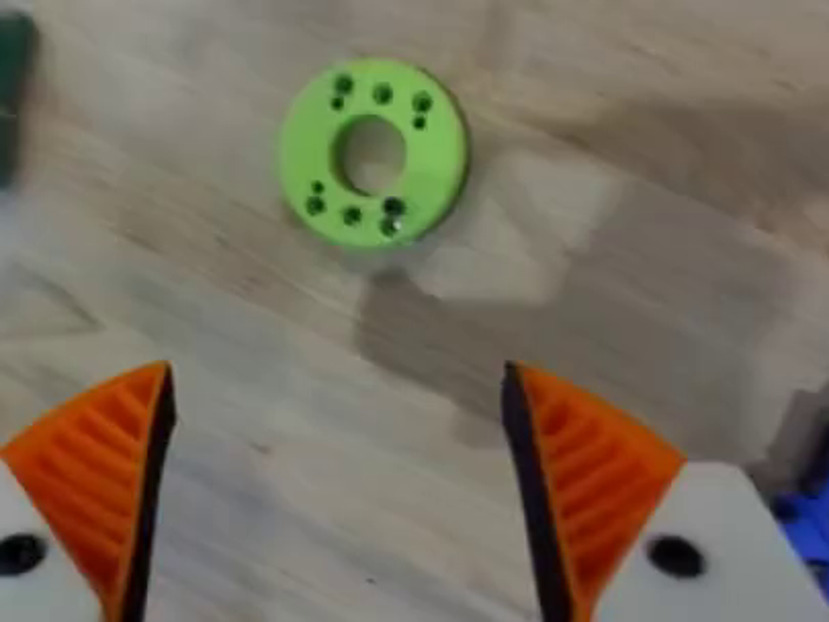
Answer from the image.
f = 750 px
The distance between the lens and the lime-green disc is 34.5 cm.
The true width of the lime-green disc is 8.9 cm.
